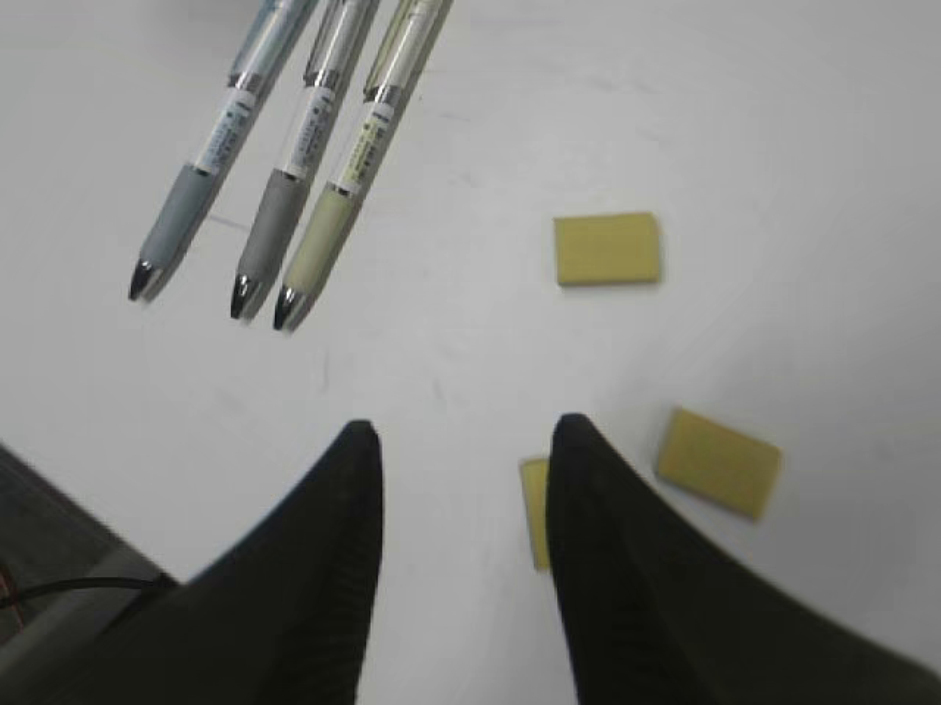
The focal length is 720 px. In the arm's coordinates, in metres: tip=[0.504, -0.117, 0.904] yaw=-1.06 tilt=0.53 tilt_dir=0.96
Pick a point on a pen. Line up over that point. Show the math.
Pen: at (413, 21)
Where the gripper would land: (547, 420)
Gap right in the picture: about -0.045 m
Gap up in the picture: about 0.138 m
Picture right, in the arm's axes = (cos(yaw), sin(yaw)) = (cos(-1.06), sin(-1.06)) = (0.489, -0.872)
Picture up, in the arm's axes = (-sin(yaw), cos(yaw)) = (0.872, 0.489)
Move = gap right * picture right + gap up * picture up = -0.045 * (0.489, -0.872) + 0.138 * (0.872, 0.489) = (0.098, 0.107) m
Goal = tip + move = (0.504, -0.117) + (0.098, 0.107) = (0.602, -0.010) m
Length of the move = sqrt(0.098^2 + 0.107^2) = 0.145 m
Lined up already (within 0.02 m)? 0.145 >= 0.02, so no
